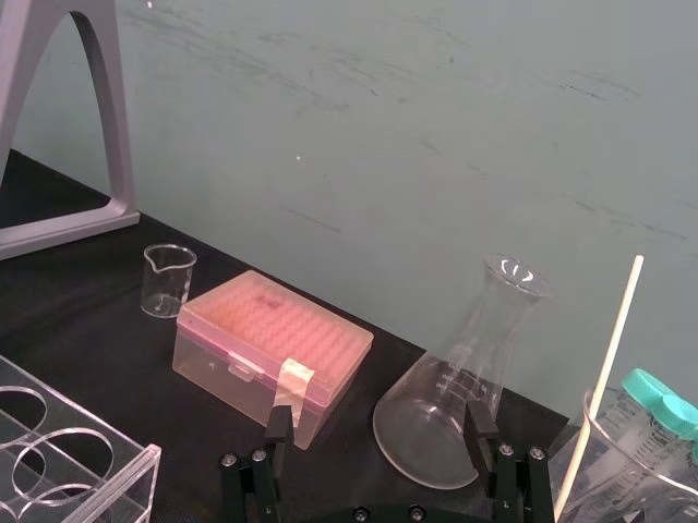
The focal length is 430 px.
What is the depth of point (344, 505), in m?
0.255
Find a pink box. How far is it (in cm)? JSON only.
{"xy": [251, 329], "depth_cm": 28.9}
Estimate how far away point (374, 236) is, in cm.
68.7
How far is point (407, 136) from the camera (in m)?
0.619
